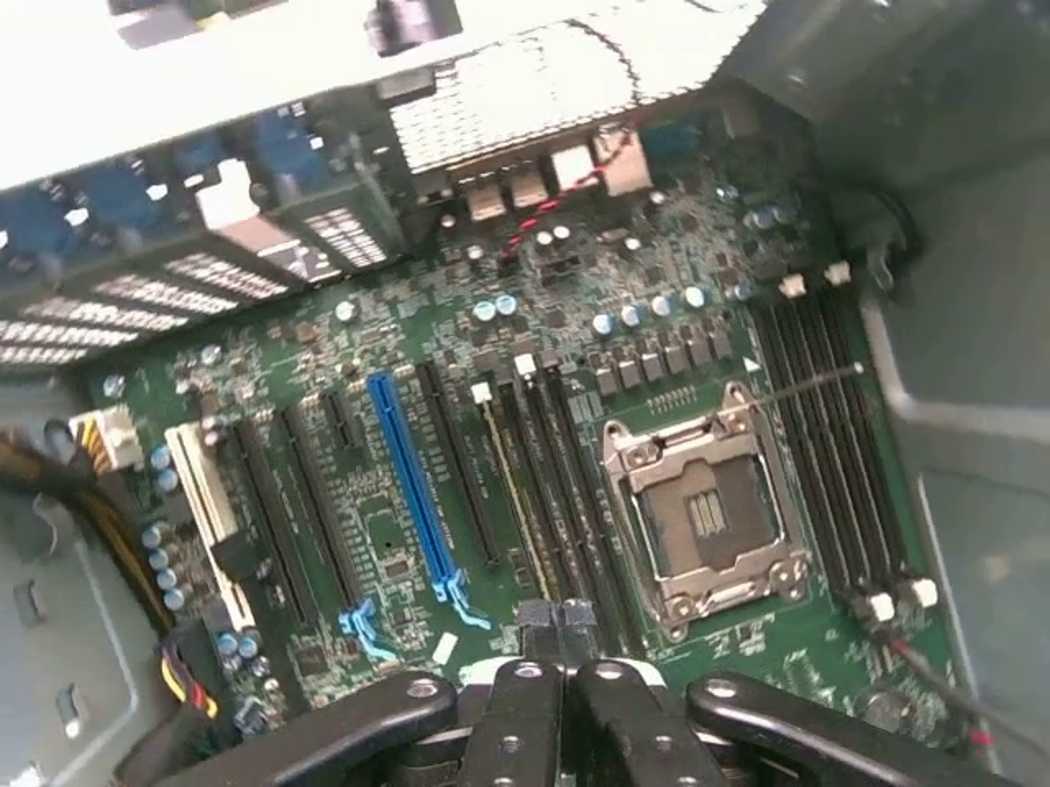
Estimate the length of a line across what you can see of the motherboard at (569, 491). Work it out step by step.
True span ~ 31.8 cm
Edge pixels: (164, 596), (883, 411)
Apparent span = sqrt((883 - 164)**2 + (596 - 411)**2) = 742 px
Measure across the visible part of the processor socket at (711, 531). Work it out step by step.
True span ~ 8.4 cm
Edge pixels: (677, 424), (735, 605)
Apparent span = sqrt((735 - 677)**2 + (605 - 424)**2) = 190 px
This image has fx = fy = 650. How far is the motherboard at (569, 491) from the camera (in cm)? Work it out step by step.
Depth = focal length * true span / apparent span = 650 * 31.8 / 742 = 27.9 cm
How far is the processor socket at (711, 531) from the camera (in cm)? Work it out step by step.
Depth = focal length * true span / apparent span = 650 * 8.4 / 190 = 28.7 cm
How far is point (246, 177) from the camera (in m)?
0.160
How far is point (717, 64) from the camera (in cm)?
22.1
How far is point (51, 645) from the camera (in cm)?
21.4
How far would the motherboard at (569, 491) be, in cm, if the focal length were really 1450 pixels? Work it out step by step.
Depth = focal length * true span / apparent span = 1450 * 31.8 / 742 = 62.1 cm
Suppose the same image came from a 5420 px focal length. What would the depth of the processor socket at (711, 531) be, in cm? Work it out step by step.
Depth = focal length * true span / apparent span = 5420 * 8.4 / 190 = 239.6 cm
